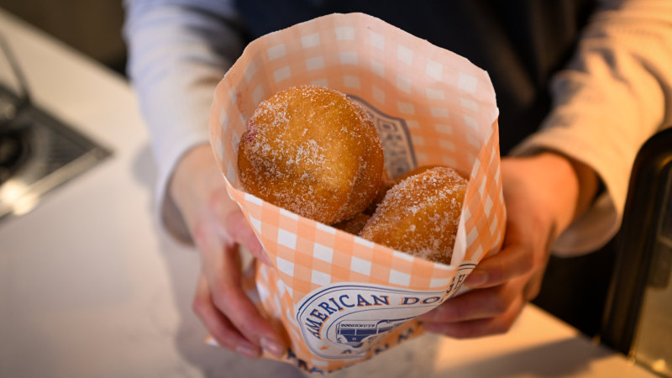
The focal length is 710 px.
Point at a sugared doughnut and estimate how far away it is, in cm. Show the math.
Position in the image: (312, 154)
Opposite edges: (248, 128), (379, 181)
Apparent span = √((379 − 248)² + (181 − 128)²) = 141 px
True span ≈ 7.8 cm
Distance from the camera = focal length × true span / apparent span = 710 × 7.8 / 141 = 39.3 cm
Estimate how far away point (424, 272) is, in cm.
34.3
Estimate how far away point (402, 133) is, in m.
0.446
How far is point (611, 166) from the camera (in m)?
0.510
